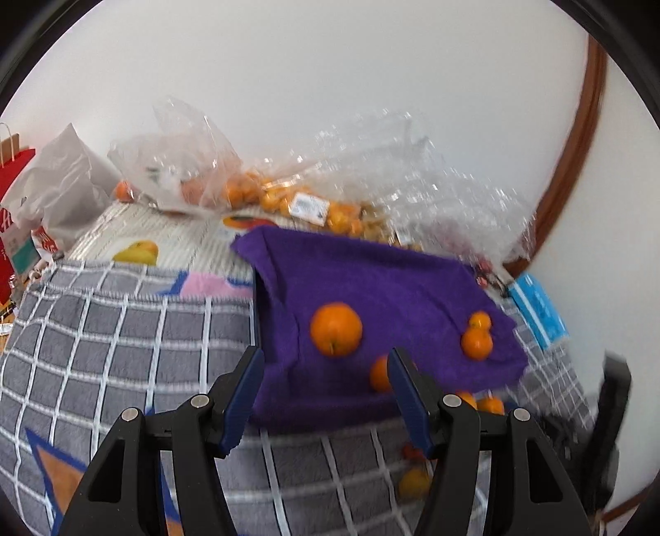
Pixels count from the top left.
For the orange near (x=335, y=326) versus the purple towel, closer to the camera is the orange.
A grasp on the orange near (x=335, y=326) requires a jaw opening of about 1.7 inches.
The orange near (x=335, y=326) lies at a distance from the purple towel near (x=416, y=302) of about 6.3 inches.
